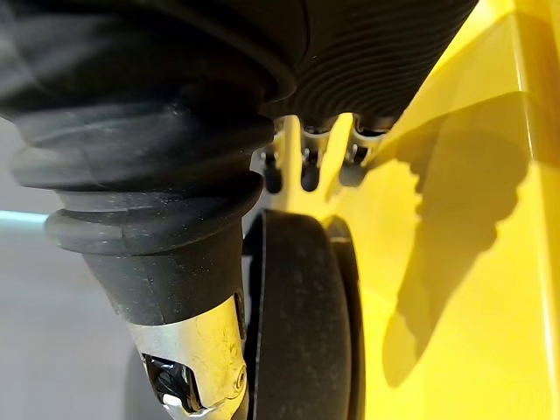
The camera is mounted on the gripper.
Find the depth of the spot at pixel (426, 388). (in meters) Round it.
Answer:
About 0.11 m.
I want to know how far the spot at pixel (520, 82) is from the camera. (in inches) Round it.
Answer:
About 3 in.
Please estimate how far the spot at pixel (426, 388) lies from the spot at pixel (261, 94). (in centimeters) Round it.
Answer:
About 13 cm.
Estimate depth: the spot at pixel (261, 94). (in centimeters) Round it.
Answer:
About 6 cm.
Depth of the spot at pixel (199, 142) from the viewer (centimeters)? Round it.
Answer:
About 5 cm.
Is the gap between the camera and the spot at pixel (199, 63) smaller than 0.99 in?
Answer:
No.
